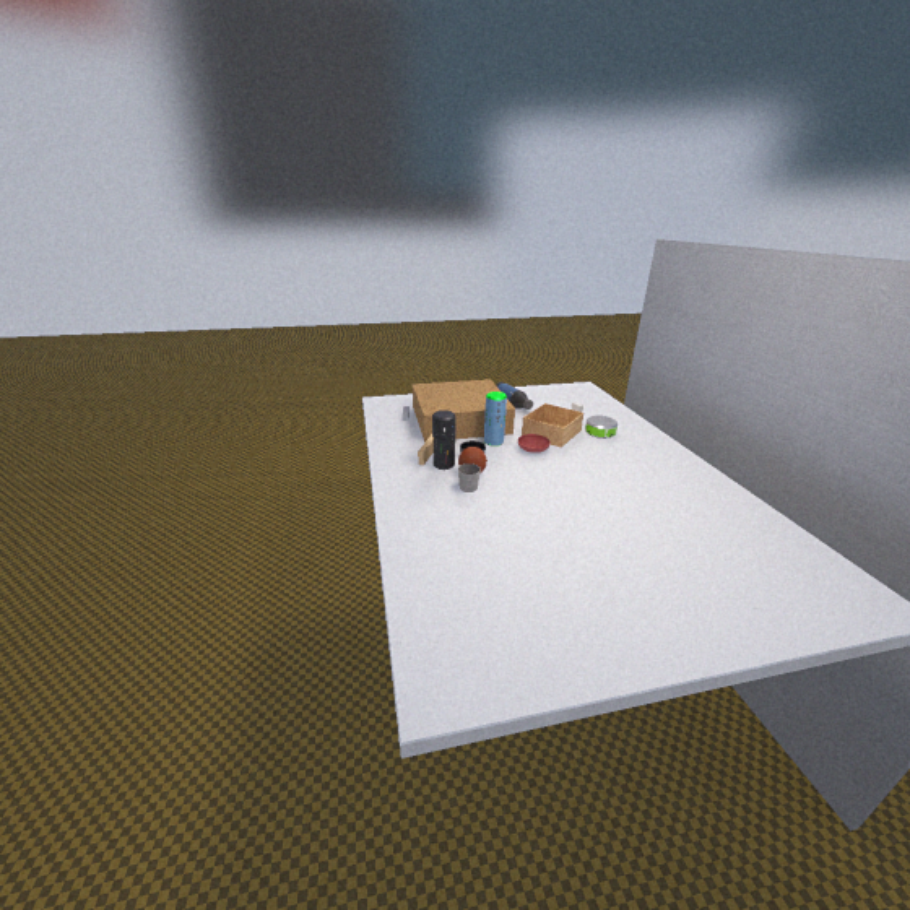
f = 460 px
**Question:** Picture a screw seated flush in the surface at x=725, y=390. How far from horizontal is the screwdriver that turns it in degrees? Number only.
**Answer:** 0

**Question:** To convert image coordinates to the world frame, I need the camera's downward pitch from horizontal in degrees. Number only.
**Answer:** 28

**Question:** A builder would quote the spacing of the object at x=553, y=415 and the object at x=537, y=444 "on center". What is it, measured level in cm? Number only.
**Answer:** 11.9

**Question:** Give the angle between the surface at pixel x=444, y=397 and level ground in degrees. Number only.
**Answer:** 0

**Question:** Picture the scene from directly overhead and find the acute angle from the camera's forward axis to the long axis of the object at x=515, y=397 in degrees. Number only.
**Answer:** 33

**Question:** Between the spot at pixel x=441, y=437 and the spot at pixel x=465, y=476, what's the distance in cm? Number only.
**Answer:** 12.0

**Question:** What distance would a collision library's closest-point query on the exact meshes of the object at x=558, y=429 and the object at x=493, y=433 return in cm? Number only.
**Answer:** 6.1

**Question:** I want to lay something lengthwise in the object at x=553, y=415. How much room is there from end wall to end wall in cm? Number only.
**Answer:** 12.8

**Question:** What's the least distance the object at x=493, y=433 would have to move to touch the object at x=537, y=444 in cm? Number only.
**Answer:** 3.8

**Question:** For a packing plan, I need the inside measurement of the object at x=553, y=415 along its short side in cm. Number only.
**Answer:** 11.4

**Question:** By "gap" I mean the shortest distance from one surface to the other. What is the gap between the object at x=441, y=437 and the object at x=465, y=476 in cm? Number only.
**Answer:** 6.4

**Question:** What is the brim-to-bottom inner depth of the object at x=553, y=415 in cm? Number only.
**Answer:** 5.3

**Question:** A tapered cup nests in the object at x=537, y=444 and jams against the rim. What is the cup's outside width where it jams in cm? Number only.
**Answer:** 8.0

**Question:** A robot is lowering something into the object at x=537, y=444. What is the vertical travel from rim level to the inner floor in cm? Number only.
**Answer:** 2.2

